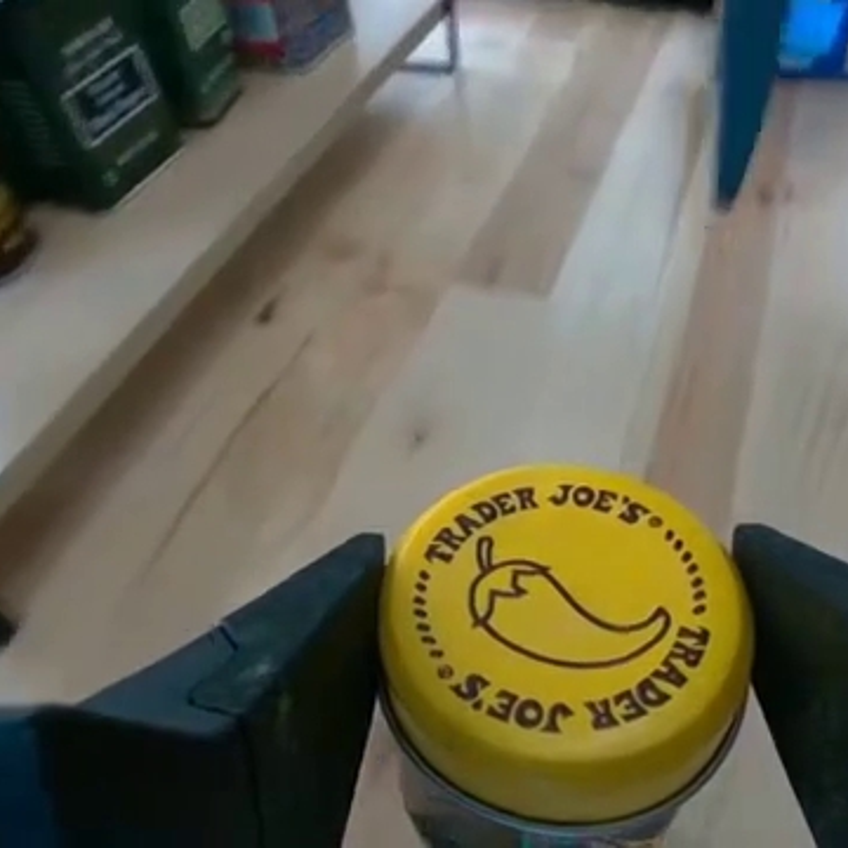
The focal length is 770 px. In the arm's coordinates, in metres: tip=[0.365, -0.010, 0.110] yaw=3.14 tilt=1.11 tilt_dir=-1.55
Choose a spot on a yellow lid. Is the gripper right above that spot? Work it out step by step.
Yellow lid: pixel (566, 618)
Going straight down, the gripper lands at: (553, 565)
Error right in the picture ~ 0.000 m
Error up in the picture ~ -0.017 m
Picture right, in the arm's axes = (cos(yaw), sin(yaw)) = (cos(3.14), sin(3.14)) = (-1.000, 0.002)
Picture up, in the arm's axes = (-sin(yaw), cos(yaw)) = (-0.002, -1.000)
Move = error right * picture right + error up * picture up = 0.000 * (-1.000, 0.002) + (-0.017) * (-0.002, -1.000) = (0.000, 0.017) m
Goal = tip + move = (0.365, -0.010) + (0.000, 0.017) = (0.365, 0.007) m
Distance to move = sqrt(0.000**2 + 0.017**2) = 0.017 m
Lined up (within 0.02 m)? 0.017 < 0.02, so yes
